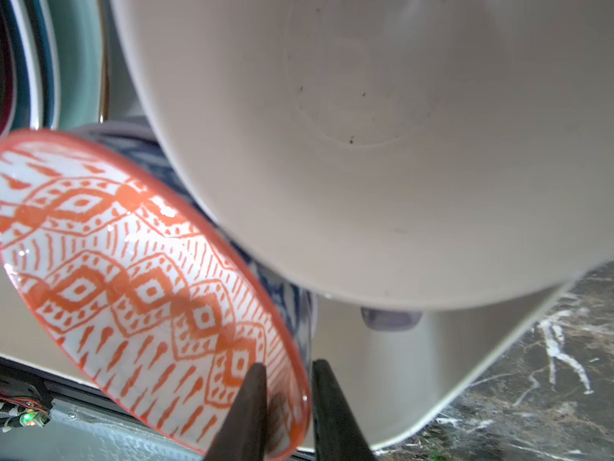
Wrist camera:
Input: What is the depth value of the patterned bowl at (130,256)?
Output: approximately 11.8 centimeters
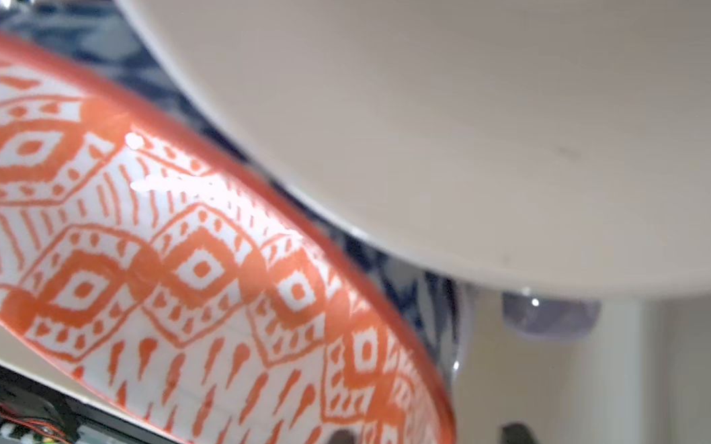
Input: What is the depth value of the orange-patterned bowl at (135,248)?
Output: approximately 12.5 centimeters
